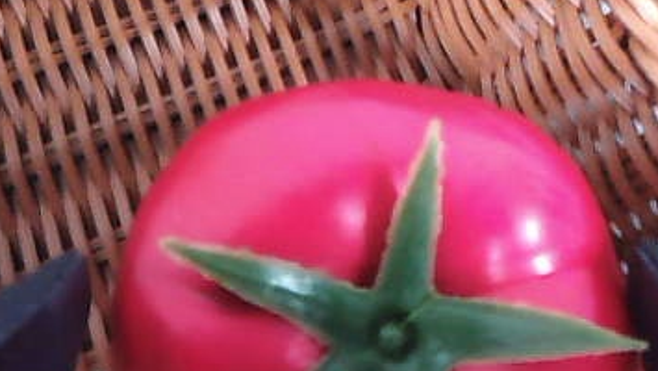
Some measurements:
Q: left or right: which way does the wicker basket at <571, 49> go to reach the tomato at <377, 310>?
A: left
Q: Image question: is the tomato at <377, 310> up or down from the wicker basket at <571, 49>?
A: down
